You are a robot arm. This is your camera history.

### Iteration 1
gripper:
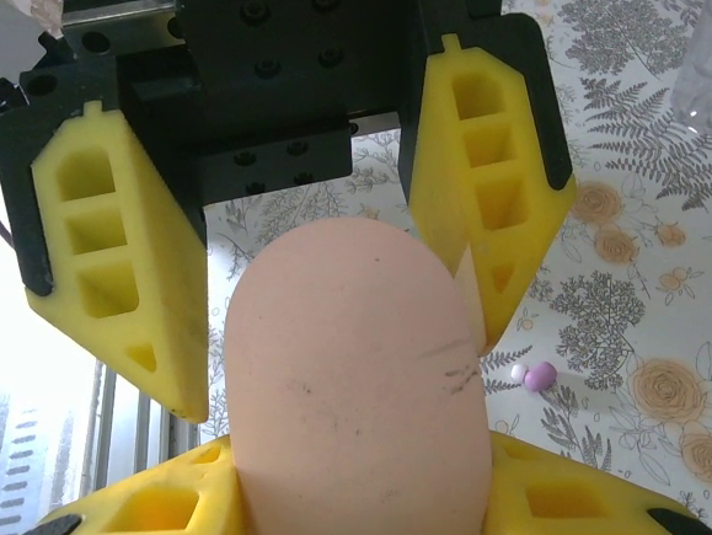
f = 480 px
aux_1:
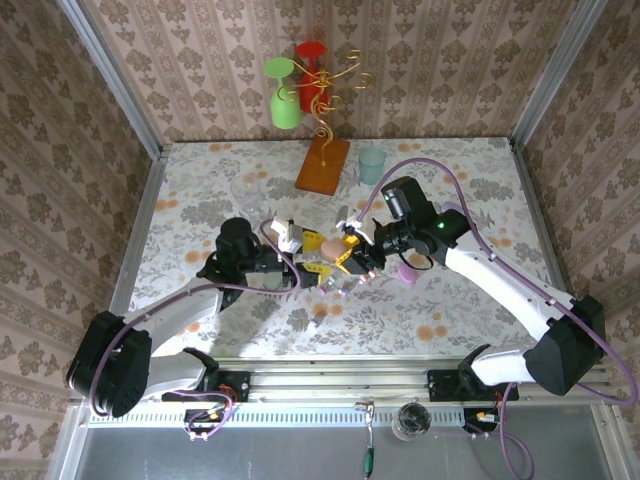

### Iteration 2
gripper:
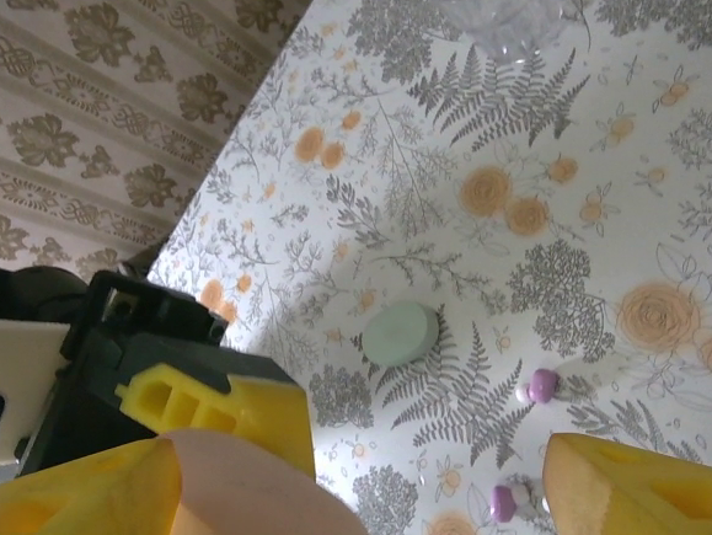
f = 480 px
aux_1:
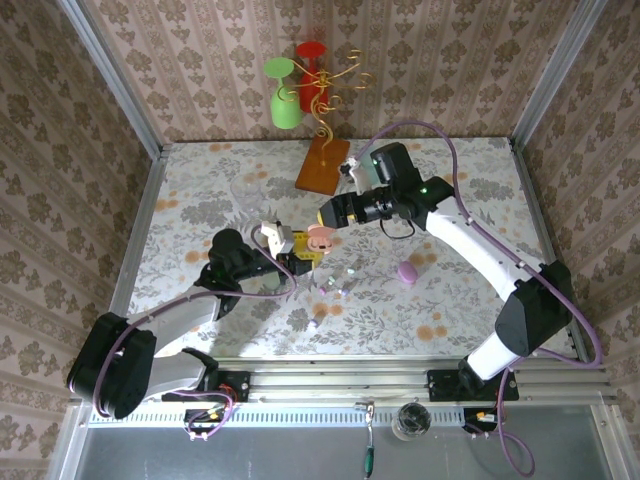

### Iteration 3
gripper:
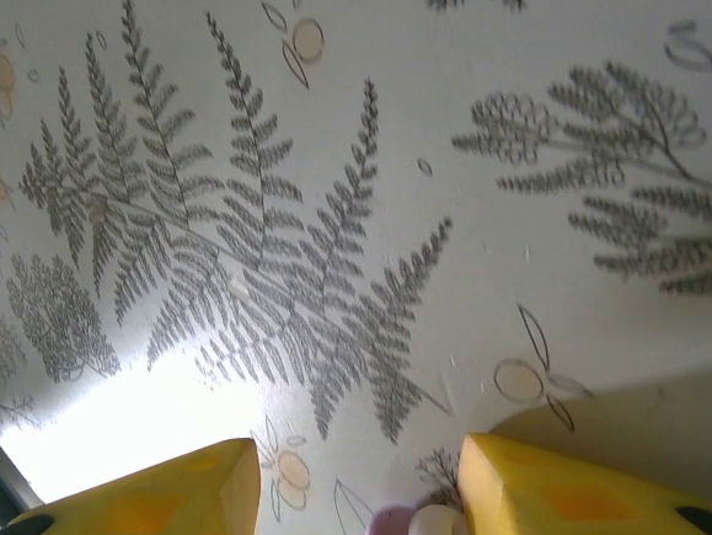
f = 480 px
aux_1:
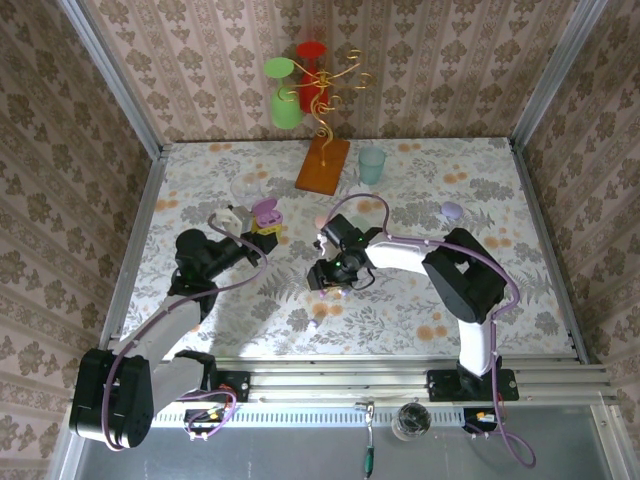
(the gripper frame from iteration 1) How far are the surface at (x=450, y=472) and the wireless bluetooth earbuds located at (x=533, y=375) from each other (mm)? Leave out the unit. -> 253
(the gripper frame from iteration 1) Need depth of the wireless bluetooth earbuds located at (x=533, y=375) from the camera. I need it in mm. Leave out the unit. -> 301
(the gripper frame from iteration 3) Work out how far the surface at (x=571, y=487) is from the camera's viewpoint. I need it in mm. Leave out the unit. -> 71
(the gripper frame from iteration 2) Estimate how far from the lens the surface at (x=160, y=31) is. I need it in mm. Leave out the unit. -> 577
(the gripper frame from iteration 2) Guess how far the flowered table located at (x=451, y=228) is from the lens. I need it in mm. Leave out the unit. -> 378
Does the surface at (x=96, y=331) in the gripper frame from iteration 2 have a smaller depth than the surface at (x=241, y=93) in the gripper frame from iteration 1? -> No.
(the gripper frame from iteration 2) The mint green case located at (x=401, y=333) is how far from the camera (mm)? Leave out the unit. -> 350
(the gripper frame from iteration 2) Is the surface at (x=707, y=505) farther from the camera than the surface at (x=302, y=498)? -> No.
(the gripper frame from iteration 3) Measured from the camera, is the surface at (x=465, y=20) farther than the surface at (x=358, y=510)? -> No.
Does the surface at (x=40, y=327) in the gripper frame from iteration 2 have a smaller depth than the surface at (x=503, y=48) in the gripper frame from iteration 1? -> No.
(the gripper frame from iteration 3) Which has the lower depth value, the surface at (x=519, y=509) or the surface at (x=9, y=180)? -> surface at (x=519, y=509)
